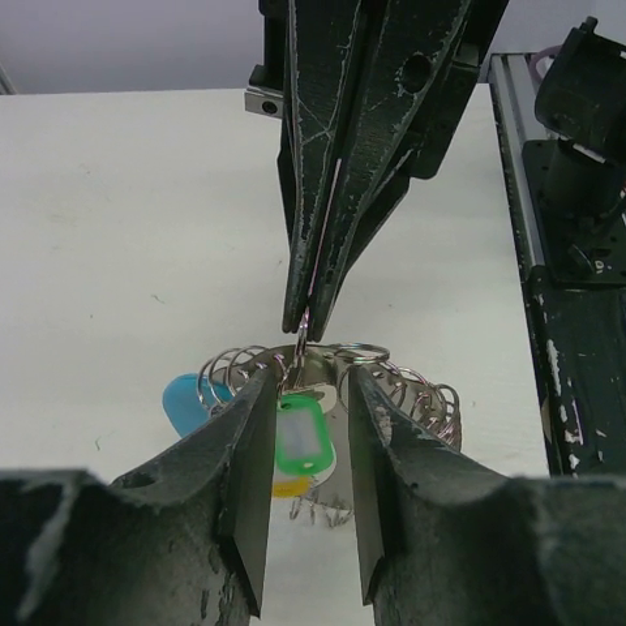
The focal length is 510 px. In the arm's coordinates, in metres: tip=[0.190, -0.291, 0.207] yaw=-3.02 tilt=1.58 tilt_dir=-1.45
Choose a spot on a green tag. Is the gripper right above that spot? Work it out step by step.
Green tag: pixel (303, 440)
Where the gripper would land: (319, 411)
Error right in the image ~ -0.007 m
Error up in the image ~ -0.003 m
Image right, in the arm's axes = (cos(yaw), sin(yaw)) = (cos(-3.02), sin(-3.02)) = (-0.993, -0.121)
Image up, in the arm's axes = (-sin(yaw), cos(yaw)) = (0.121, -0.993)
Move = error right * image right + error up * image up = -0.007 * (-0.993, -0.121) + (-0.003) * (0.121, -0.993) = (0.007, 0.004) m
Target = tip + move = (0.190, -0.291) + (0.007, 0.004) = (0.197, -0.287) m
Distance to move = sqrt(0.007**2 + 0.004**2) = 0.008 m
Lined up (within 0.02 m)? 0.008 < 0.02, so yes
